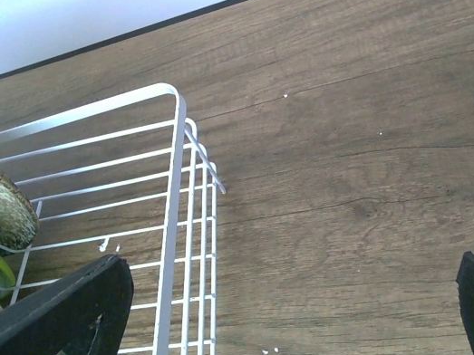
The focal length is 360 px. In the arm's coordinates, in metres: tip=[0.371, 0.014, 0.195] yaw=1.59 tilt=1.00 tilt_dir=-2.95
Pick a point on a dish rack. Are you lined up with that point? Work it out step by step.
Dish rack: pixel (79, 198)
Spot straight below the gripper: (361, 327)
Offset right in the image ≈ -0.282 m
Offset up in the image ≈ 0.125 m
Image right, in the arm's axes = (cos(yaw), sin(yaw)) = (cos(1.59), sin(1.59)) = (-0.019, 1.000)
Image up, in the arm's axes = (-sin(yaw), cos(yaw)) = (-1.000, -0.019)
Move = offset right × image right + offset up × image up = -0.282 × (-0.019, 1.000) + 0.125 × (-1.000, -0.019) = (-0.120, -0.284) m
Goal = tip + move = (0.371, 0.014) + (-0.120, -0.284) = (0.251, -0.270) m
Length of the move = √((-0.120)² + (-0.284)²) = 0.308 m
Lined up (within 0.02 m)? 0.308 ≥ 0.02, so no
